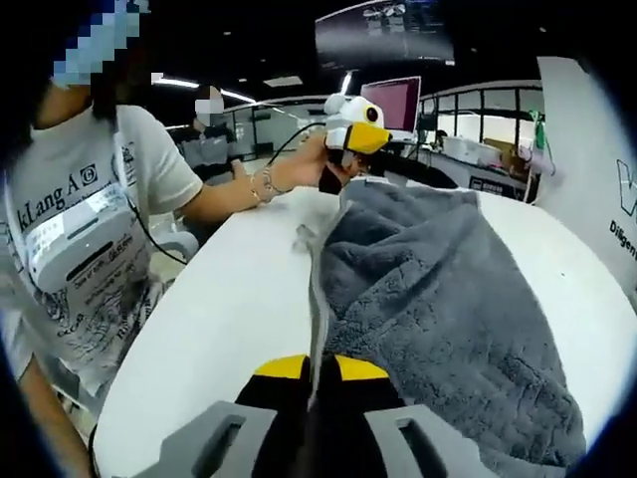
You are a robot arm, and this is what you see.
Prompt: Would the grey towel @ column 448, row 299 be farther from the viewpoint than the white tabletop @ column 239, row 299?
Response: no

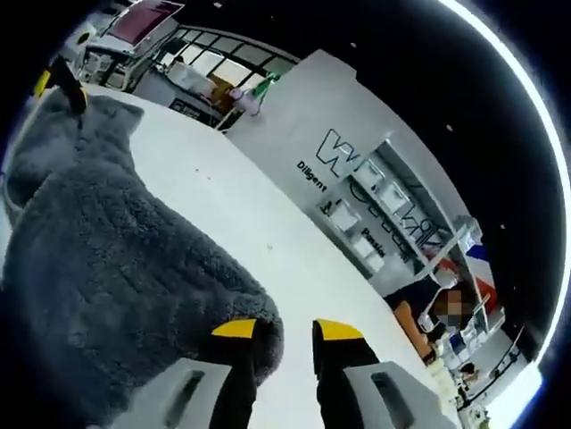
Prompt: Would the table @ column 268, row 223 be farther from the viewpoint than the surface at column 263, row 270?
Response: yes

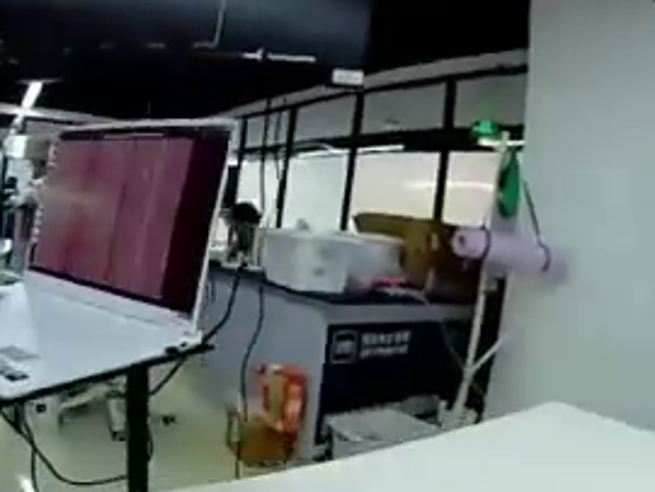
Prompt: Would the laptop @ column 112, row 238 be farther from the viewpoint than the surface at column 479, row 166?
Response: no

